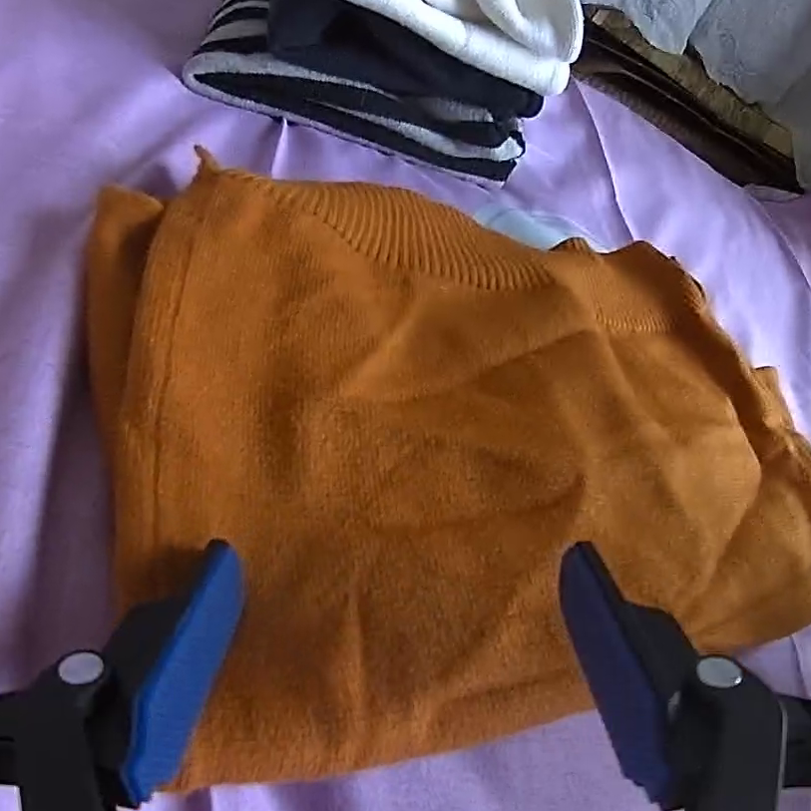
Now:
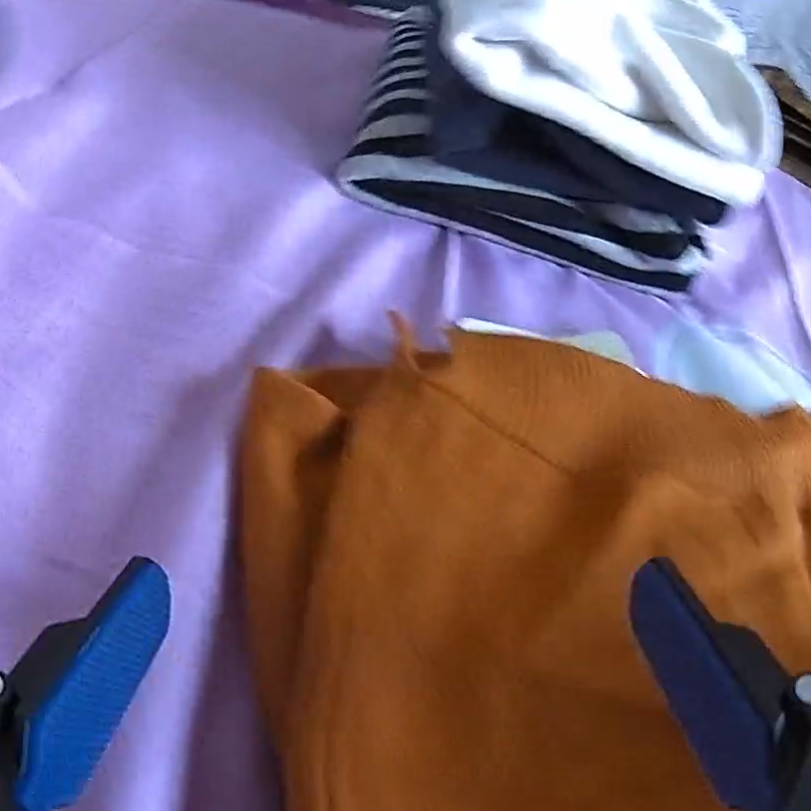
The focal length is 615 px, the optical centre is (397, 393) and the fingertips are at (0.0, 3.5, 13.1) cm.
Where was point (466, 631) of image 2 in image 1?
[277, 369]
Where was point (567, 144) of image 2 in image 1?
[389, 37]
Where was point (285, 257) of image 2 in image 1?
[132, 127]
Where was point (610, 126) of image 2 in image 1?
[429, 18]
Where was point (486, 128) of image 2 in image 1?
[318, 25]
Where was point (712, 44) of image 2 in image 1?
out of view
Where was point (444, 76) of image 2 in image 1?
out of view
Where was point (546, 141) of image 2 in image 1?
[371, 36]
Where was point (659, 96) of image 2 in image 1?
out of view
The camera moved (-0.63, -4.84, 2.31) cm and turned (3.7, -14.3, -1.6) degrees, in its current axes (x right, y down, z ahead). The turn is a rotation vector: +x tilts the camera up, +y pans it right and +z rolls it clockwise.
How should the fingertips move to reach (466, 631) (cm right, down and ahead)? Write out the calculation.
Same point in image 1: (277, 369)
Lens distortion: small
Corrected for the turn = (277, 369) rotated by (-3.7, 14.3, 1.6) degrees = (432, 408)
Disparity in y = 408 - 631 = -223 px
Pixels from centre = 408 - 393 = 15 px
Depth = (focal length * move down - pixels from centre * move ahead) / disparity = (615 * (-4.84) - 15 * 2.31) / (-223) = (-2976.6 - 34.65) / (-223) = -3011.25 / (-223) = 13.5 cm
Right of the camera: about 1.6 cm
Down from the camera: about 5.5 cm
From the fingertips = (right, down, depth) - fingertips = (1.6, 5.5, 13.5) - (0.0, 3.5, 13.1) = (1.6, 2.0, 0.4) cm
If I closed now, would that point be between the fingertips? no
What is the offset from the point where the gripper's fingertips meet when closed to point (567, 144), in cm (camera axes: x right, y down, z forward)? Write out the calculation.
Same point in image 1: (389, 37)
Lens distortion: too large to triangulate
Depth: about 25.6 cm
Right of the camera: about 7.7 cm
Down from the camera: about -11.4 cm
From the fingertips = (right, down, depth) - fingertips = (7.7, -11.4, 25.6) - (0.0, 3.5, 13.1) = (7.7, -14.9, 12.5) cm
If I closed now, would that point be between the fingertips? no
